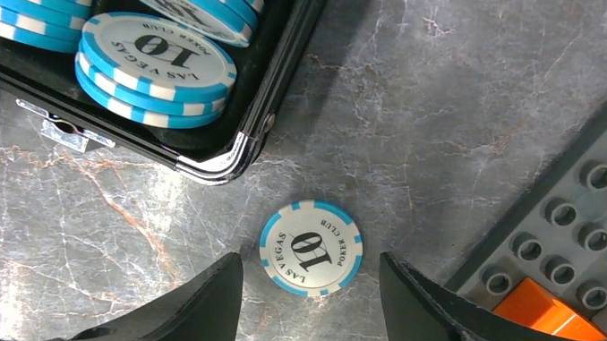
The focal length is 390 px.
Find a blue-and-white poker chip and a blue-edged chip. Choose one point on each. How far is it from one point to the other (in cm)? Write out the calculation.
Blue-and-white poker chip: at (312, 242), depth ≈ 15.0 cm
Blue-edged chip: at (146, 51), depth ≈ 10.0 cm
Offset across the image ≈ 6.8 cm
Depth offset = 15.0 - 10.0 = 5.0 cm
Straight-line distance = √(offset across the image² + depth offset²) = √(6.8² + 5.0²) = 8.4 cm
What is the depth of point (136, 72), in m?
0.092
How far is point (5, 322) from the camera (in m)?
0.172
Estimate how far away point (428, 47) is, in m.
0.127
